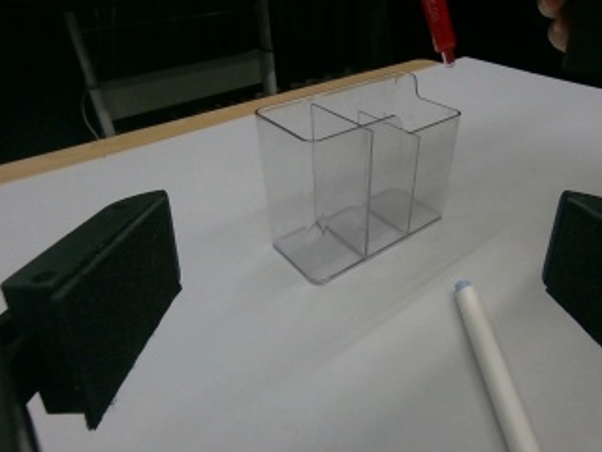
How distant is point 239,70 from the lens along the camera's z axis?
1.910 metres

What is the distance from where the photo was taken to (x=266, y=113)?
256mm

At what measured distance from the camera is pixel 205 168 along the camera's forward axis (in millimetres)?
418

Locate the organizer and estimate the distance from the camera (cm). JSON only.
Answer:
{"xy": [360, 179], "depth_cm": 24.3}

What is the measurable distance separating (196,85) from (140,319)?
1926 mm

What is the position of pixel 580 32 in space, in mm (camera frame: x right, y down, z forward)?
(162, -112, 223)

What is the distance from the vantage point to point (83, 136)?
179.8 cm

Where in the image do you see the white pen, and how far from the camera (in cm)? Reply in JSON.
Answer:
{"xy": [491, 368], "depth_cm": 19.9}

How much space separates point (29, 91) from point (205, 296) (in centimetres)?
179.2

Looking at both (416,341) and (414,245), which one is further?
(414,245)

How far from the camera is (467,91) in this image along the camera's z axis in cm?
56.3

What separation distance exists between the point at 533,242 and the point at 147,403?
0.275 metres

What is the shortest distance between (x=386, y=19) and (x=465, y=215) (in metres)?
1.429

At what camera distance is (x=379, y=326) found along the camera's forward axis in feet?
0.788

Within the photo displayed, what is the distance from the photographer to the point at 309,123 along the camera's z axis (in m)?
0.274

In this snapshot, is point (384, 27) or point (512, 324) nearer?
point (512, 324)

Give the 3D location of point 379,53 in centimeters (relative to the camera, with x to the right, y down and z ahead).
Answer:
(31.3, -68.4, 160.1)

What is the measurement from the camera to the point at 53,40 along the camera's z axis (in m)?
1.631

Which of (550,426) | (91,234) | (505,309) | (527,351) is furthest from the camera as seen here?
(505,309)
